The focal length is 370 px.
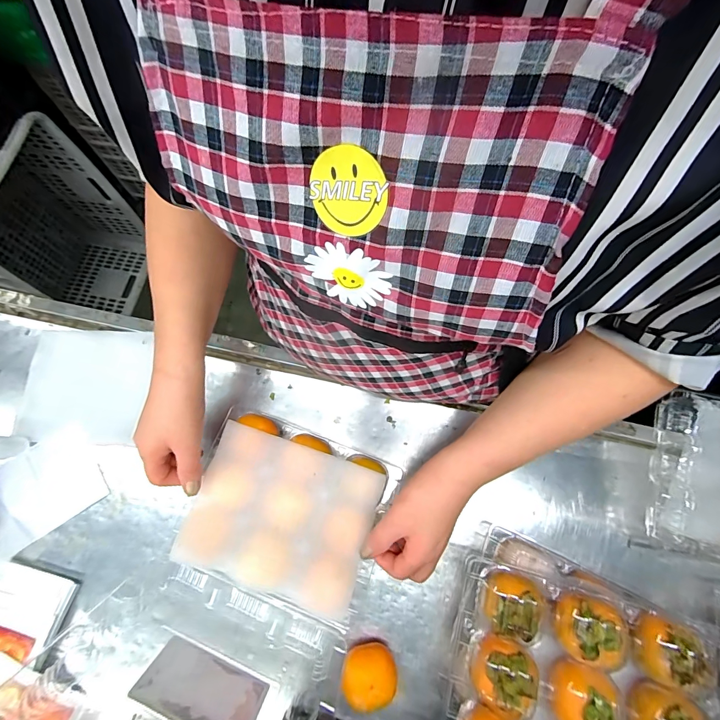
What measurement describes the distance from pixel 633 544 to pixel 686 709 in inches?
5.62

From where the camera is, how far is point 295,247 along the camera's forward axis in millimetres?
203

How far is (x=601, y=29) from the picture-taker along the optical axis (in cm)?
11.3

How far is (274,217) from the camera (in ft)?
0.64

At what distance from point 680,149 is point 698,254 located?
59mm

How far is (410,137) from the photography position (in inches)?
5.98

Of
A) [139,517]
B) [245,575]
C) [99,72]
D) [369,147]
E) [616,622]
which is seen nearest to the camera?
[369,147]

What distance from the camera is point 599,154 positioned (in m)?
0.13

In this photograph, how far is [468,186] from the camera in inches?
6.05

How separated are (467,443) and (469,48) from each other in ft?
0.93

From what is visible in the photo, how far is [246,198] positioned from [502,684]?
411 millimetres

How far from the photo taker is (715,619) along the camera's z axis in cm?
39.5

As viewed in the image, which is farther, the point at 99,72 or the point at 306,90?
the point at 99,72

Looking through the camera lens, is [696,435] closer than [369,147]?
No

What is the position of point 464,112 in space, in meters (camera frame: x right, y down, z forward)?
(0.040, -0.093, 0.140)

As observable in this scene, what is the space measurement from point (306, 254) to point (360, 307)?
4.8 centimetres

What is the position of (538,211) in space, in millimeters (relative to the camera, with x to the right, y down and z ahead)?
(73, -61, 152)

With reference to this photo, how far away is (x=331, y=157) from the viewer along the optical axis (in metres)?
0.17

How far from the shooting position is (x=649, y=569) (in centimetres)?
41.7

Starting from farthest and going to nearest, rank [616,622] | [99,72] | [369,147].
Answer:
[616,622], [99,72], [369,147]

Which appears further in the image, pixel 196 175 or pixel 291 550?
pixel 291 550

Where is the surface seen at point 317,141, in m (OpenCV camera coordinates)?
(-0.018, -0.095, 0.161)

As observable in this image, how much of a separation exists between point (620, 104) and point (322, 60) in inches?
4.16
